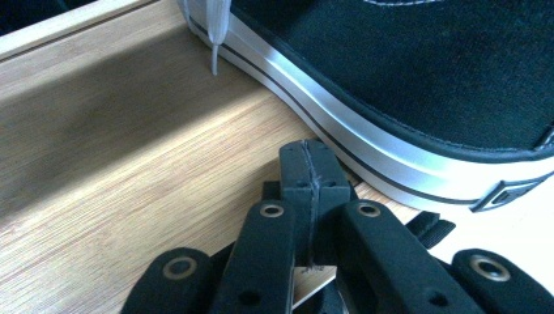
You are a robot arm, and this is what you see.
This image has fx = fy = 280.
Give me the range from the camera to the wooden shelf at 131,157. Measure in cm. 12.9 centimetres
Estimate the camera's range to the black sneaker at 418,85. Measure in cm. 9.7 centimetres
